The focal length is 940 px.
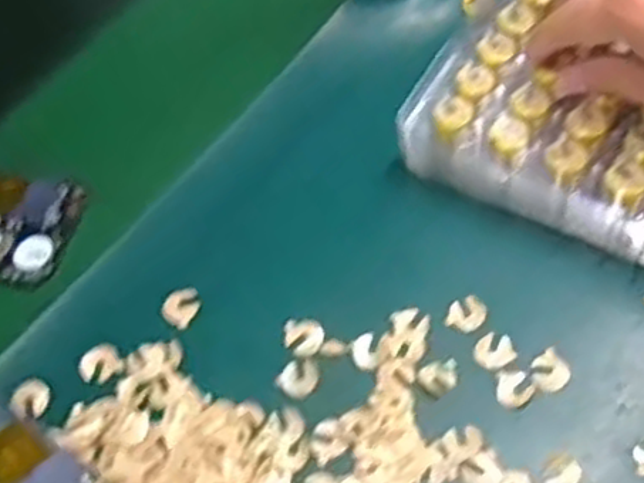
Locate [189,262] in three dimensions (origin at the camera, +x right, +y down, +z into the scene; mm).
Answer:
(-67, 11, 492)

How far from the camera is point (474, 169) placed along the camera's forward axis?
1.567 feet

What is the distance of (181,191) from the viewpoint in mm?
501

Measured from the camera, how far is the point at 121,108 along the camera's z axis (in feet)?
2.27

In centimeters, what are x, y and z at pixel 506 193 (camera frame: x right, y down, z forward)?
(9.5, -2.4, 47.4)

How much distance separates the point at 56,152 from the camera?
2.195 feet

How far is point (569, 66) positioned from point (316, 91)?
0.14 meters

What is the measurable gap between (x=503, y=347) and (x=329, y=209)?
0.12 meters

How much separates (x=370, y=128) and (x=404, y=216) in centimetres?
6.3

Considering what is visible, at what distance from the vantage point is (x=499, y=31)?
509mm

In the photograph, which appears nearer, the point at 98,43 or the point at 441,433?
the point at 441,433

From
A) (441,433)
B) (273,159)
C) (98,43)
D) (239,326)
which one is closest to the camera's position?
(441,433)

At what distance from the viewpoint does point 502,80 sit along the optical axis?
495 millimetres

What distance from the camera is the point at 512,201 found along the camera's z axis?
473 mm

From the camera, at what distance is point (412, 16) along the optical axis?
57.4 centimetres

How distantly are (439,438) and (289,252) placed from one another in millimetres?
130

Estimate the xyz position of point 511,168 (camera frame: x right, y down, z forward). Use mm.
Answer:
(95, -36, 463)

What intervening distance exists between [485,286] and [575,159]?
0.251ft

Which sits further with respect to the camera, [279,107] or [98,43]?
[98,43]

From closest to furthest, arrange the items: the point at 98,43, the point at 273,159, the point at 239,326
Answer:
1. the point at 239,326
2. the point at 273,159
3. the point at 98,43

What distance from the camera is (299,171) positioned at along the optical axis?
0.51 m

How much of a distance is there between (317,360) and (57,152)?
307 millimetres

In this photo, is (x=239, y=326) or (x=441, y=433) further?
(x=239, y=326)
